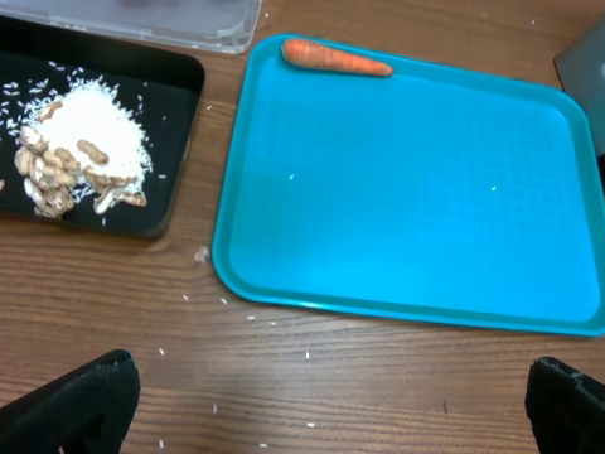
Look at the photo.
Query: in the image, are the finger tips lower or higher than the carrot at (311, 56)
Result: Lower.
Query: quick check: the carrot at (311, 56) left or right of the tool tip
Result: Left.
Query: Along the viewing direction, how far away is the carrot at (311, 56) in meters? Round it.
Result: 0.44 m.
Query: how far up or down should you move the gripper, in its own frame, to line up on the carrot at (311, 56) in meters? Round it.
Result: Up 0.04 m.
